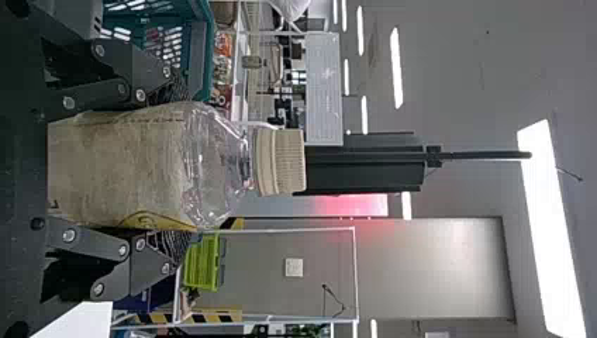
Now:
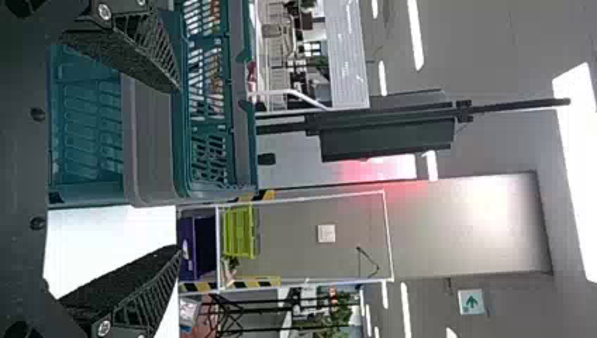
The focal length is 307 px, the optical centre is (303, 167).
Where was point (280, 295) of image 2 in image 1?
[246, 330]
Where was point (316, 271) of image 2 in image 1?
[281, 306]
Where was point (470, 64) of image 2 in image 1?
[445, 108]
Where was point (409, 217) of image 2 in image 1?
[378, 256]
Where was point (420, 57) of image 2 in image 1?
[400, 96]
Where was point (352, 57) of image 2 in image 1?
[332, 94]
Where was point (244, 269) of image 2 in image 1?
[205, 301]
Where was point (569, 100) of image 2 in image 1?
[530, 154]
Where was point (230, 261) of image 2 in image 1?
[189, 292]
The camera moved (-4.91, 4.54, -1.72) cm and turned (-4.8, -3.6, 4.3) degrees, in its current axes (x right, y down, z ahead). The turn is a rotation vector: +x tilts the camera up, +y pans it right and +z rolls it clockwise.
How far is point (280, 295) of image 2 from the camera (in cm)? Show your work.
In image 1: (246, 330)
Lens distortion: small
With the camera's turn undone = (246, 330) rotated by (4.8, 3.6, -4.3) degrees = (278, 300)
Shift in y = 300 − 295 = 5 px, too small to triangulate
Estimated depth ≈ 360.3 cm
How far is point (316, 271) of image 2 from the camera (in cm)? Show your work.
In image 1: (281, 306)
Lens distortion: small
With the camera's turn undone = (281, 306) rotated by (4.8, 3.6, -4.3) degrees = (310, 276)
Shift in x = 310 − 316 = -6 px, too small to triangulate
Estimated depth ≈ 222.9 cm
